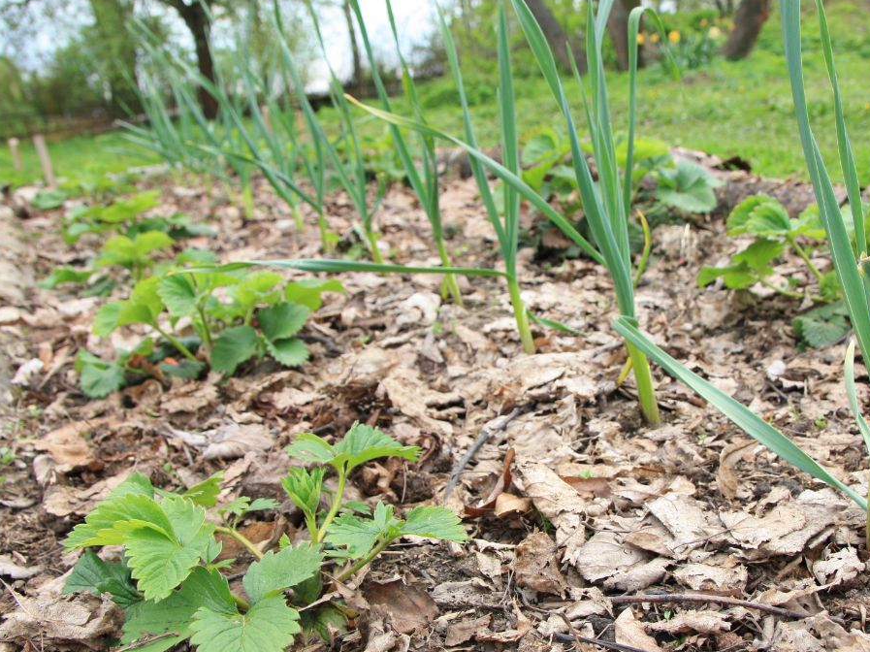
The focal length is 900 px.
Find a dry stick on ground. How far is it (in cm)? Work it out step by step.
Pixel: (703, 597)
Edges: (607, 597), (810, 613)
Size in pixels = sqrt((810 - 607)^2 + (613 - 597)^2) = 204 px
True size ≈ 9.8 cm
Distance from the camera = focal length * true size / size in pixels = 900 * 9.8 / 204 = 43.2 cm
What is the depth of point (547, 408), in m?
0.629
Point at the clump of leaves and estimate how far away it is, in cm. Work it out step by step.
Pixel: (270, 585)
Edges: (67, 592), (444, 508)
Size in pixels = sqrt((444 - 67)^2 + (592 - 508)^2) = 386 px
True size ≈ 17.5 cm
Distance from the camera = focal length * true size / size in pixels = 900 * 17.5 / 386 = 40.8 cm
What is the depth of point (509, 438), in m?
0.601
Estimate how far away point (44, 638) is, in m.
0.443
